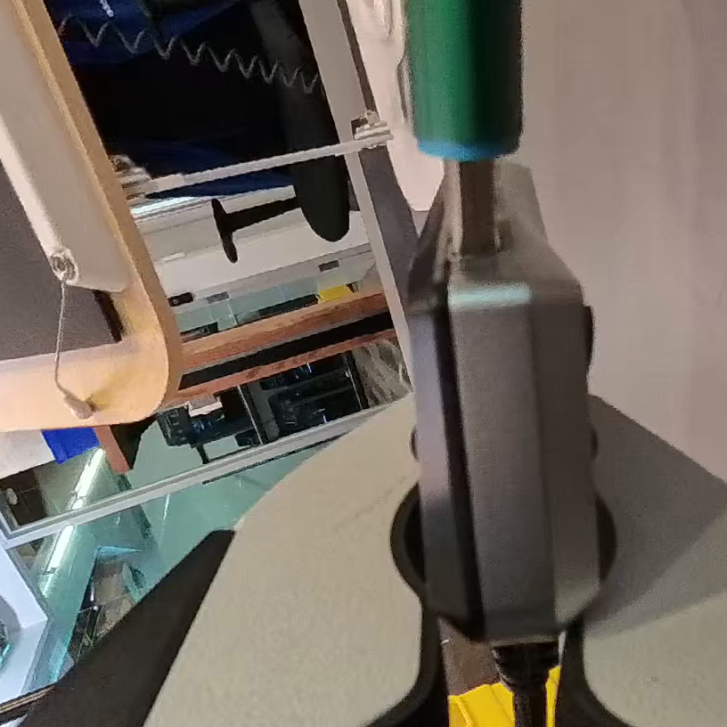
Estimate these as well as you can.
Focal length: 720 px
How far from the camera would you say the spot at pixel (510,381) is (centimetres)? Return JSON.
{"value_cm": 6.6}
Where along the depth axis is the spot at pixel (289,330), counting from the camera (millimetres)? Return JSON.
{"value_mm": 2840}
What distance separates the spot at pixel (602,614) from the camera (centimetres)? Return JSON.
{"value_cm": 7.4}
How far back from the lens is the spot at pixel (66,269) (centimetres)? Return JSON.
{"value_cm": 33.3}
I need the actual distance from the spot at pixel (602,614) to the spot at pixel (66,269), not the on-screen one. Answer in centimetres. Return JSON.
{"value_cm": 30.2}
